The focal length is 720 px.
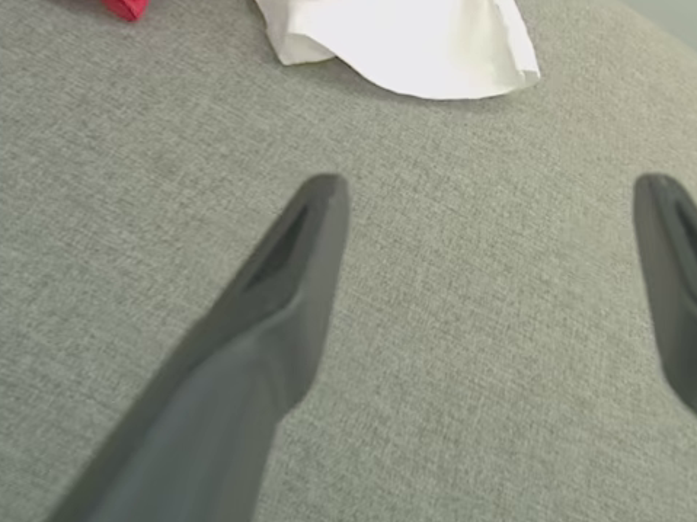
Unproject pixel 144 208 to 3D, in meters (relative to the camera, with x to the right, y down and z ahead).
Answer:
(-0.057, -0.016, 0.214)

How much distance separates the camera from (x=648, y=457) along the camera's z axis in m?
0.234

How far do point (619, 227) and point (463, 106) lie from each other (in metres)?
0.083

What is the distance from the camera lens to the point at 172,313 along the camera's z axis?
0.203m

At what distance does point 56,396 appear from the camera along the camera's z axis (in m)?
0.186

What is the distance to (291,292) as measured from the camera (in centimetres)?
8.4

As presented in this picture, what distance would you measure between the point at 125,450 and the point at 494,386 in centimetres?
17.1

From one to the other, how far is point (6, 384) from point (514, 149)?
0.192 meters

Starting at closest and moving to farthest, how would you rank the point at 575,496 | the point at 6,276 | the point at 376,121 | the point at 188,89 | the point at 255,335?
the point at 255,335 → the point at 6,276 → the point at 575,496 → the point at 188,89 → the point at 376,121

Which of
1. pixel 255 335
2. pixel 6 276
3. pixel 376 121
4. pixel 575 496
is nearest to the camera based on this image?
pixel 255 335

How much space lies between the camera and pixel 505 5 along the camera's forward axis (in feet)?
0.939

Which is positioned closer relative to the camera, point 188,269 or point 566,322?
point 188,269

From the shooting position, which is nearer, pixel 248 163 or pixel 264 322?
pixel 264 322

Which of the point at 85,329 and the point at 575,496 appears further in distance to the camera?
the point at 575,496

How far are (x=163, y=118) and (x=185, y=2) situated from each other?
0.058 metres

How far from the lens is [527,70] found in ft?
0.902

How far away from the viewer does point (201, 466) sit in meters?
0.071

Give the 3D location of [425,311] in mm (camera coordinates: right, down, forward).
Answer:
(25, 16, 230)

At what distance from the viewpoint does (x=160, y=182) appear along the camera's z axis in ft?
0.720

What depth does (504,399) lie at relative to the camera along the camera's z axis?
225mm

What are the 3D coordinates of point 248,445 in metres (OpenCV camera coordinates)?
(-0.010, 0.018, 0.077)

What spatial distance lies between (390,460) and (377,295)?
0.049 m
